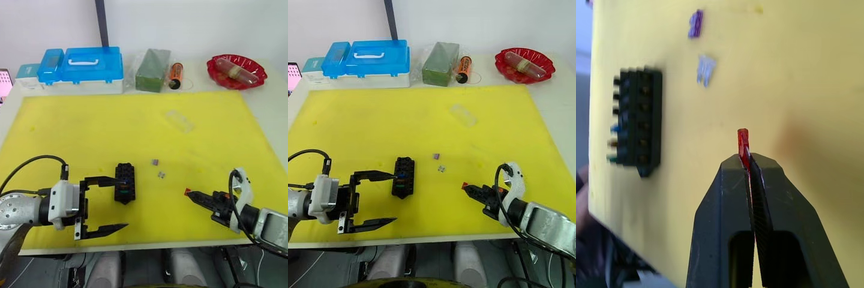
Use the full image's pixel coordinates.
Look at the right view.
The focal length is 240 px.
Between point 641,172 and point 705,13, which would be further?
point 641,172

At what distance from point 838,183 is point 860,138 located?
1.8 centimetres

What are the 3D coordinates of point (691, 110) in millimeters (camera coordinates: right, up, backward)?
(-21, 26, -177)

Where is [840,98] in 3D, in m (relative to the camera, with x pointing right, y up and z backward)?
(0.046, 0.018, -0.088)

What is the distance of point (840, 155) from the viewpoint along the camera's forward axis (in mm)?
85

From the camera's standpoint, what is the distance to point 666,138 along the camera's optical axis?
0.697 ft

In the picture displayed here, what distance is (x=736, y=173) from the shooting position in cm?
7.7

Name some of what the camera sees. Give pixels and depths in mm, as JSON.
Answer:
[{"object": "red fuse", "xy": [743, 140], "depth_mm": 101}]

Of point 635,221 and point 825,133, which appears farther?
point 635,221

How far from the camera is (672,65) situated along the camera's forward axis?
0.688 ft

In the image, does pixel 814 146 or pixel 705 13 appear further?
pixel 705 13

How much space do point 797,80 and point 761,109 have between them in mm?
23

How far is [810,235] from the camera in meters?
0.060

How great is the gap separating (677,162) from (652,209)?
70 millimetres

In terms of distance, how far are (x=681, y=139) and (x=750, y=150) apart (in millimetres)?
82

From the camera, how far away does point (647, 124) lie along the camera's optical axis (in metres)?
0.220

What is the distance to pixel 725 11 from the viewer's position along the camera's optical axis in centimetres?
14.7

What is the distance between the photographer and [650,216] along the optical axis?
9.35 inches
